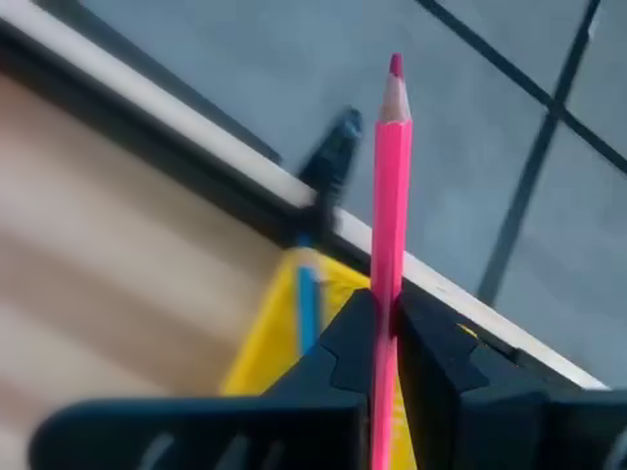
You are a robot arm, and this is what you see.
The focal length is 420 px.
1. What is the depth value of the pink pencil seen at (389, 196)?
0.09 meters
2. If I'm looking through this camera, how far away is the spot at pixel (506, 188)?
1.43 meters
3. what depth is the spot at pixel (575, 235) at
1.49 meters
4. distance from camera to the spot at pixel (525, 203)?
1.45 meters
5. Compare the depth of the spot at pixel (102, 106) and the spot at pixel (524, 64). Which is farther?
the spot at pixel (524, 64)
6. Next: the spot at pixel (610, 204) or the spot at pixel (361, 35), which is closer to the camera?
the spot at pixel (361, 35)
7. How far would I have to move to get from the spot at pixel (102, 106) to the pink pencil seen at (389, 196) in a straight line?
0.20 meters
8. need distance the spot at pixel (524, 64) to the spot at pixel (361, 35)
0.71 meters
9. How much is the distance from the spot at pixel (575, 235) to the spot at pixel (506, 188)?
0.34 meters
